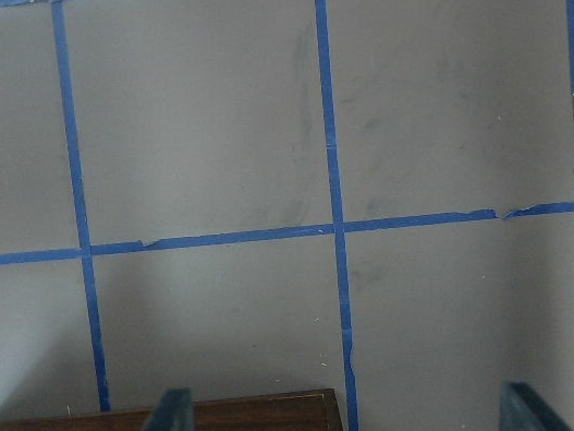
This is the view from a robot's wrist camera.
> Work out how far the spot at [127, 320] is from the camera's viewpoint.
Somewhere near 50.5 cm.
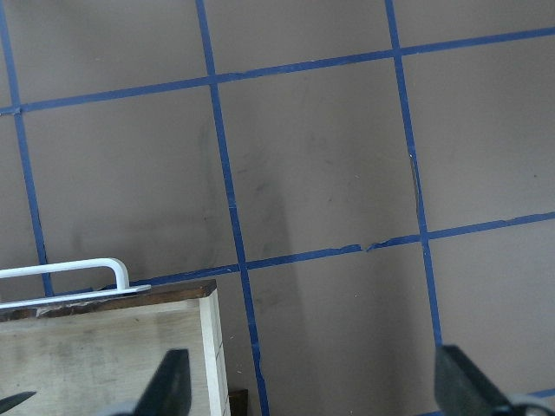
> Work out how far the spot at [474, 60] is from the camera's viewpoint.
Somewhere near 52.2 cm.
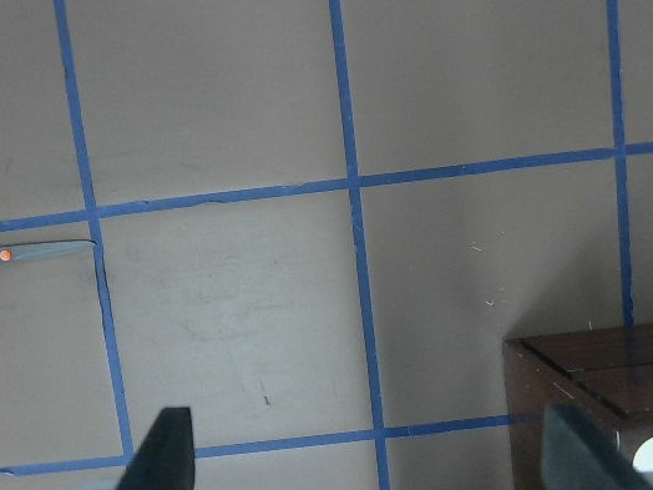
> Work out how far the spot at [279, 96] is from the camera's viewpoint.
Somewhere near 52.7 cm.
